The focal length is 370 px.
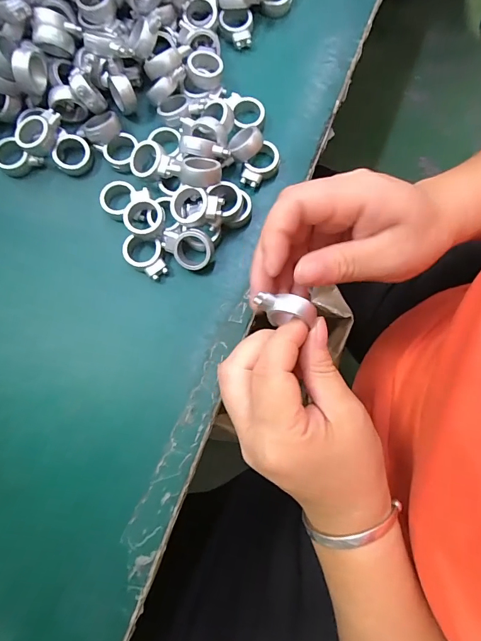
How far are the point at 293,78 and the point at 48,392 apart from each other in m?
0.292

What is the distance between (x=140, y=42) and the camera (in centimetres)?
26.0

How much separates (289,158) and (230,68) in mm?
87

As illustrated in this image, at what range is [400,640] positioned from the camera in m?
0.183

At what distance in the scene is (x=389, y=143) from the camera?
1.099 m

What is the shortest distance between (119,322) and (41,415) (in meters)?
0.077

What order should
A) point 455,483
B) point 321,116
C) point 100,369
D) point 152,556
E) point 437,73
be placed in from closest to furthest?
point 455,483 → point 152,556 → point 100,369 → point 321,116 → point 437,73

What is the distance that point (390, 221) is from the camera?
19.5cm

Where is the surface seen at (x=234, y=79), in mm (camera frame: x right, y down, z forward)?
(-5, -182, 283)

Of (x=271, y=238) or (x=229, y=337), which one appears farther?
(x=229, y=337)

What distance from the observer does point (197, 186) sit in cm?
23.5

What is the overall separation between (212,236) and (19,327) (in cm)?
14.4

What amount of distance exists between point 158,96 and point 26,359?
206 mm

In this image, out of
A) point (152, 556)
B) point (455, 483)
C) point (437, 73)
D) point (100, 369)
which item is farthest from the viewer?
point (437, 73)

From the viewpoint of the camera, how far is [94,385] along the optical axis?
0.248m

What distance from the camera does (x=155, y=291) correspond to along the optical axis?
0.838ft

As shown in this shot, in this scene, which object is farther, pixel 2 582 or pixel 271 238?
pixel 2 582

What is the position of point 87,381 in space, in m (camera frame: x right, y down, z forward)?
(-0.101, 0.041, 0.249)

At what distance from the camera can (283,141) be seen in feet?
0.900

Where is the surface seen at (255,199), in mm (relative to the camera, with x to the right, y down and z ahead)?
(11, -87, 269)

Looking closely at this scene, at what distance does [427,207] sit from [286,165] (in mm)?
109

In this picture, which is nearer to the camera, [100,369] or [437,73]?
[100,369]

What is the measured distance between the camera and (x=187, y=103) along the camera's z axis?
26.4 cm
